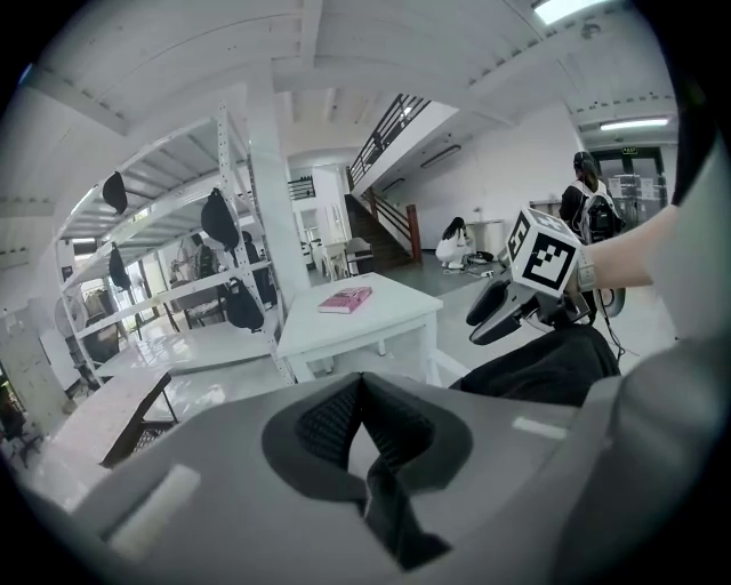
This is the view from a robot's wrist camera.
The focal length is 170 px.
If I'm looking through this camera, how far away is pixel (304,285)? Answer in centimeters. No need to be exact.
I'd estimate 125 centimeters.
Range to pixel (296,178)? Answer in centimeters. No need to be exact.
I'd estimate 633 centimeters.
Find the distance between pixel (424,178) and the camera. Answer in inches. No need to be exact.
I'd estimate 155 inches.
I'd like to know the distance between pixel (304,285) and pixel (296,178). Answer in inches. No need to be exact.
About 287 inches apart.
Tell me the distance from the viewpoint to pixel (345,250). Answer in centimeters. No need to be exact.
It's 307 centimeters away.
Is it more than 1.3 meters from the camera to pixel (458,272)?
yes
